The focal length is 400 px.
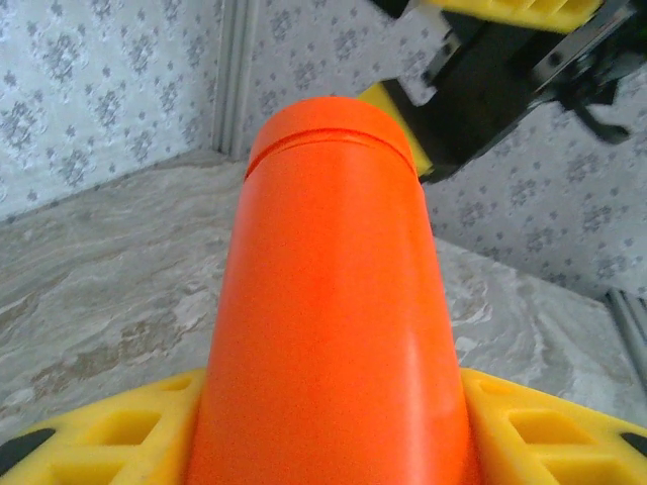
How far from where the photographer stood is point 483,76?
0.194m

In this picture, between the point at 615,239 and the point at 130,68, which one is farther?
the point at 615,239

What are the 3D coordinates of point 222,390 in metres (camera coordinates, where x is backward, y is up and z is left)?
(-0.064, -0.024, 0.017)

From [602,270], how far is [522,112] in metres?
0.590

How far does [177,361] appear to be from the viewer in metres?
0.335

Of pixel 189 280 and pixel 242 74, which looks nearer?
pixel 189 280

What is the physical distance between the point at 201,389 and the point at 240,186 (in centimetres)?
57.6

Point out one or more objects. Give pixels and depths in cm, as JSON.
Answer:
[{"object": "bottle", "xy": [329, 303], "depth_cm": 6.6}]

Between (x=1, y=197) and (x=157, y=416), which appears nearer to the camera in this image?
(x=157, y=416)

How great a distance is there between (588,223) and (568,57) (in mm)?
553

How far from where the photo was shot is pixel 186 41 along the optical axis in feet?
1.944

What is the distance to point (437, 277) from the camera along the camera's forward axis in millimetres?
85

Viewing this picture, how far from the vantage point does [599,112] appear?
0.551 metres

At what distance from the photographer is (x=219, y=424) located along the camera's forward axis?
61mm

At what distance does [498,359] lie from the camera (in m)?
0.433

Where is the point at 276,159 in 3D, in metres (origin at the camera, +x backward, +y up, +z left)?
(-0.094, 0.020, 0.012)

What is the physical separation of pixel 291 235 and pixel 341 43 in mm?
639

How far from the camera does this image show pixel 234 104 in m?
0.723
